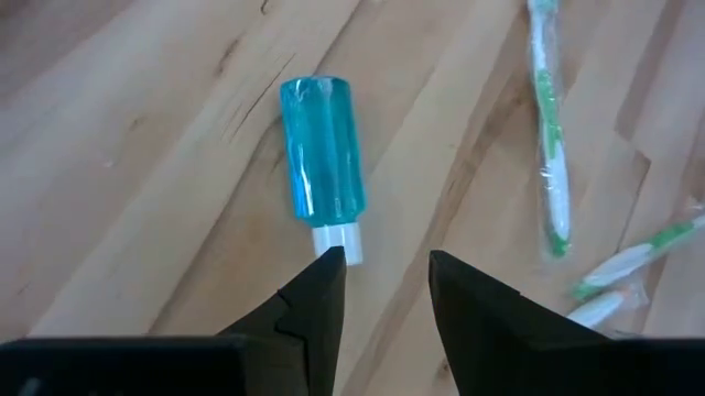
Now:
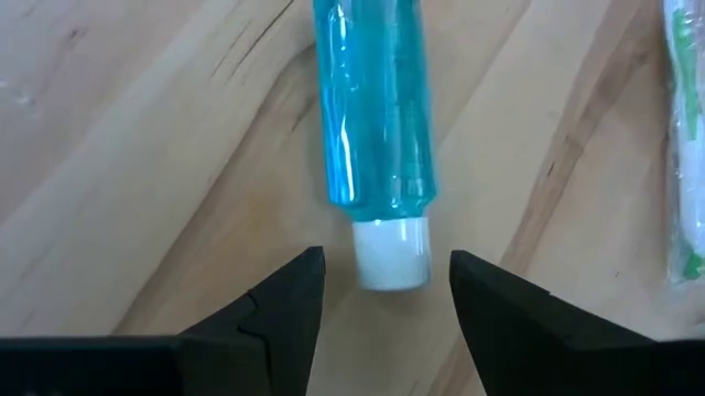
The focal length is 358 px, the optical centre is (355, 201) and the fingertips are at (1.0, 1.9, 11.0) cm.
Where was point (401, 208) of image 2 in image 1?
[341, 218]
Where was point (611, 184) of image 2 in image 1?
[498, 192]
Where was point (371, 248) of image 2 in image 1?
[324, 243]
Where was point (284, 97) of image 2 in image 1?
[265, 151]
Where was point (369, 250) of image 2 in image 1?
[322, 244]
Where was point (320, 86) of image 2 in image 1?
[287, 145]
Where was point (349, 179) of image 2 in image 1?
[308, 202]
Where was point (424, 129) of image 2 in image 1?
[356, 166]
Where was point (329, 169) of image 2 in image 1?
[295, 196]
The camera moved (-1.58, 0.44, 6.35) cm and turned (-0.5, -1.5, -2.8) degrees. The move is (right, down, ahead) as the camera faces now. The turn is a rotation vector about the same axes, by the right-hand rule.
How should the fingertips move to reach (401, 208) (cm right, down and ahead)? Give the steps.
Match in image 1: (341, 218)
Lens distortion: small
Corrected for the turn = (341, 218) rotated by (0.5, 1.5, 2.8) degrees = (350, 214)
Parallax in x = 350 - 401 = -51 px
Pixels from centre = 350 - 355 = -5 px
Depth = (focal length * move right - pixels from centre * move ahead) / parallax = (358 * (-1.58) - (-5) * 6.35) / (-51) = (-565.64 - (-31.75)) / (-51) = -533.89 / (-51) = 10.5 cm
Right of the camera = (x - centre x) * depth / focal length = (401 - 355) * 10.5 / 358 = 1.3 cm
Down from the camera = (y - centre y) * depth / focal length = (208 - 201) * 10.5 / 358 = 0.2 cm
Offset = (right, down, depth) - fingertips = (1.3, 0.2, 10.5) - (1.0, 1.9, 11.0) = (0.3, -1.7, -0.5) cm
Would the fingertips close on that exact spot? maybe
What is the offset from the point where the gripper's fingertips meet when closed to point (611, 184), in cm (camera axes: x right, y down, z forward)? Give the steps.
Match in image 1: (498, 192)
Lens distortion: small
Corrected for the turn = (498, 192) rotated by (0.5, 1.5, 2.8) degrees = (509, 196)
Parallax in x = 509 - 611 = -102 px
Pixels from centre = 509 - 355 = 154 px
Depth = (focal length * move right - pixels from centre * move ahead) / parallax = (358 * (-1.58) - 154 * 6.35) / (-102) = (-565.64 - 977.9) / (-102) = -1543.54 / (-102) = 15.1 cm
Right of the camera ≈ 11.0 cm
Down from the camera ≈ -0.7 cm
Offset = (right, down, depth) - fingertips = (11.0, -0.7, 15.1) - (1.0, 1.9, 11.0) = (10.0, -2.6, 4.1) cm
Would the fingertips close on that exact spot? no
